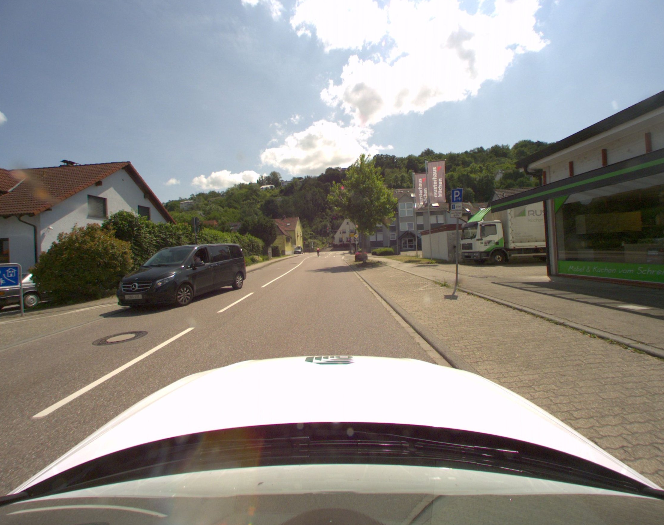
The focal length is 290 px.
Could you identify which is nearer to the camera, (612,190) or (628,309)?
(628,309)

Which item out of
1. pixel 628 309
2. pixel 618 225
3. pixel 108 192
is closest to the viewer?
pixel 628 309

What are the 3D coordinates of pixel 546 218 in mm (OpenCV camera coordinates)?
(7799, -1590, 10716)

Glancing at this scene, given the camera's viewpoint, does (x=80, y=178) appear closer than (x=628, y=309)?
No

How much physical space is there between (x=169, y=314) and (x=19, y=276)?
19.8 ft

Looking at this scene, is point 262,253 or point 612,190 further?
point 262,253

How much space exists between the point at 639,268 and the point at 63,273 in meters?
17.9

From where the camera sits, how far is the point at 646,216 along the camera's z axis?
10394 mm

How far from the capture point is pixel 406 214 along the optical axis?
5420 cm

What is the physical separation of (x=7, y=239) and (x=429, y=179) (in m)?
24.7

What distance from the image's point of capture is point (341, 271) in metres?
17.9

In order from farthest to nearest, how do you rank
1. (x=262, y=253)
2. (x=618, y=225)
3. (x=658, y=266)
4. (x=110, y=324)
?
(x=262, y=253) > (x=618, y=225) > (x=658, y=266) > (x=110, y=324)

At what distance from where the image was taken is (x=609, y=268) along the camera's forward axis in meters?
8.71

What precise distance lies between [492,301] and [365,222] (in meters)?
15.4

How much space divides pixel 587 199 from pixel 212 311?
12.6 m

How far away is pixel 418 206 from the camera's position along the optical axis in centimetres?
2357

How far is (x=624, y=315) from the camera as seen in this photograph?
486 centimetres

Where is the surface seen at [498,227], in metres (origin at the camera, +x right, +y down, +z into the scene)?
(9.47, -1.98, 16.73)

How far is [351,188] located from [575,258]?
50.5 feet

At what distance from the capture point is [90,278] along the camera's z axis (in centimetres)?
1081

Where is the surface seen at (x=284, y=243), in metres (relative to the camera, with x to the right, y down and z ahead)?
(-10.56, -4.20, 63.86)

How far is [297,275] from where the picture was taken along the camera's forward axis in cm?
1604

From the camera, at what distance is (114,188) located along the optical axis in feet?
62.4
